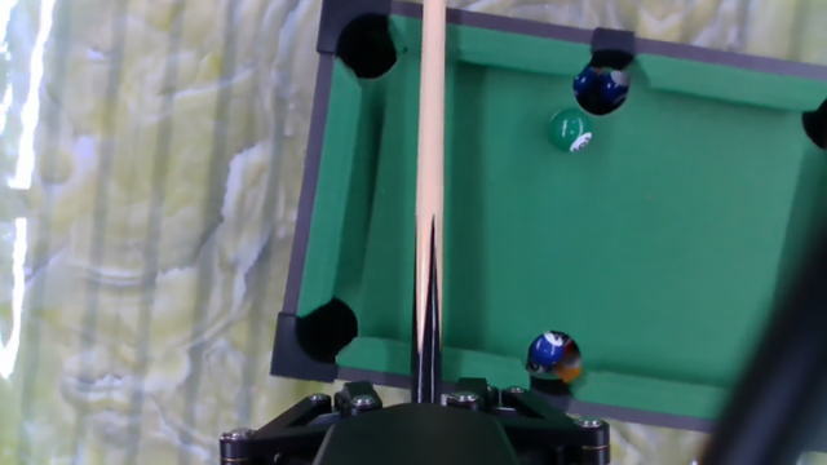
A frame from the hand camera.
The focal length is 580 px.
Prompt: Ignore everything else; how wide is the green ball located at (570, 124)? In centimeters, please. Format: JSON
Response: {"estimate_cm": 2.5}

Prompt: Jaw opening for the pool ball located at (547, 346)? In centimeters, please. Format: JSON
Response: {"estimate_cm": 2.1}

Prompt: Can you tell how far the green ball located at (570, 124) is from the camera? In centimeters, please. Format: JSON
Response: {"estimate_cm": 34.6}

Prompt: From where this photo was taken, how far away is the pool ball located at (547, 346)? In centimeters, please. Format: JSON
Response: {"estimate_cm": 37.8}

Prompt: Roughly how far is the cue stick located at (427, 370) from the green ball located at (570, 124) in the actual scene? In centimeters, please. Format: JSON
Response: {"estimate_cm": 16.8}

